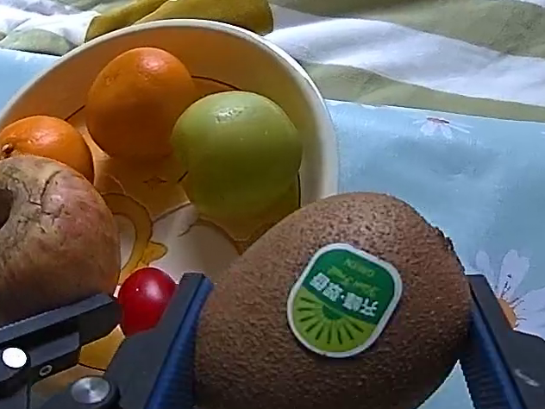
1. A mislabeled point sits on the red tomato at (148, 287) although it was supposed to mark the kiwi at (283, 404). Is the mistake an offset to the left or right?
Left
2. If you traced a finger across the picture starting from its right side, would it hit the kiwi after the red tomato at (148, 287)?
No
